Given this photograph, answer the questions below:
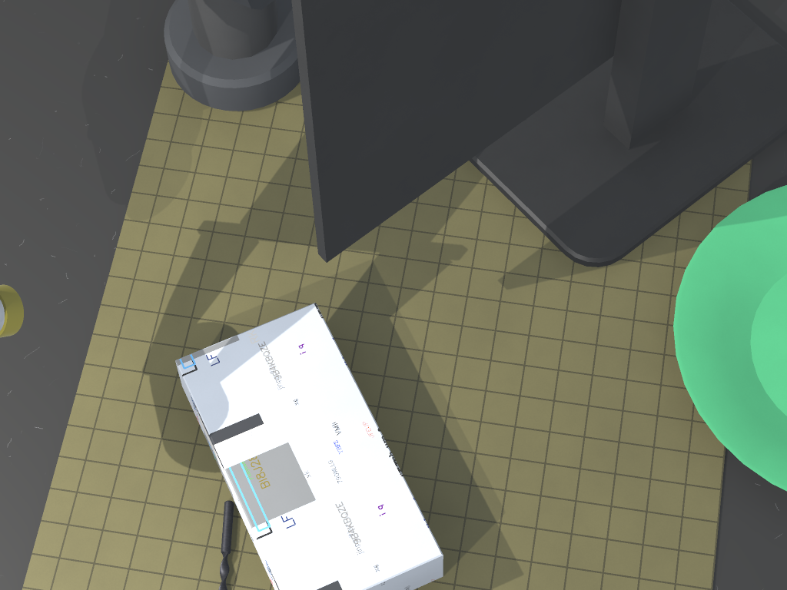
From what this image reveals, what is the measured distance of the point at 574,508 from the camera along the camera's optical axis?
1.121 metres

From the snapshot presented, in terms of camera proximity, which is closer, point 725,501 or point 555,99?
point 725,501

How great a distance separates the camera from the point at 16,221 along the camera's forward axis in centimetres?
122.4

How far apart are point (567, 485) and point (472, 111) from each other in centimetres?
23.3

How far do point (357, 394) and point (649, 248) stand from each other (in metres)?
0.225

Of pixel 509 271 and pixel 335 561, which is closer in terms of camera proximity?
pixel 335 561

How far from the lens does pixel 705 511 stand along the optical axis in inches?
44.04

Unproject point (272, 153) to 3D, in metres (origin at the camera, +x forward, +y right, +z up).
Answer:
(1.245, -0.081, 0.095)

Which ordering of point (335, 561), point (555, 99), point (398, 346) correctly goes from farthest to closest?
point (555, 99)
point (398, 346)
point (335, 561)

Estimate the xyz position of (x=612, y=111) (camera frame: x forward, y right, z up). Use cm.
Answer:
(121.7, 14.3, 12.0)

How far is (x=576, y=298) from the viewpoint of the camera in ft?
3.901

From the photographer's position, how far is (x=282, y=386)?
1121mm

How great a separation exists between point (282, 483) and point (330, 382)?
0.233 ft

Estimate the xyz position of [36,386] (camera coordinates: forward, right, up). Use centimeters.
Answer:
(116.7, -22.3, -5.7)

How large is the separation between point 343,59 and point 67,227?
0.339 meters

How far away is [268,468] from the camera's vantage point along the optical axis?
3.596ft

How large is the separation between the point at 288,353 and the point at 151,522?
0.428ft

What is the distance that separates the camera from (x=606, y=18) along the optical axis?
3.697ft

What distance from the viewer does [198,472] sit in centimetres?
113.6

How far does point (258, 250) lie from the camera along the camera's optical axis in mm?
1210

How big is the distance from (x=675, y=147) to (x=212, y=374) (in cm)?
34.5

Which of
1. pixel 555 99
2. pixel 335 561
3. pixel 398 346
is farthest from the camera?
pixel 555 99

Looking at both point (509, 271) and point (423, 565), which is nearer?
point (423, 565)
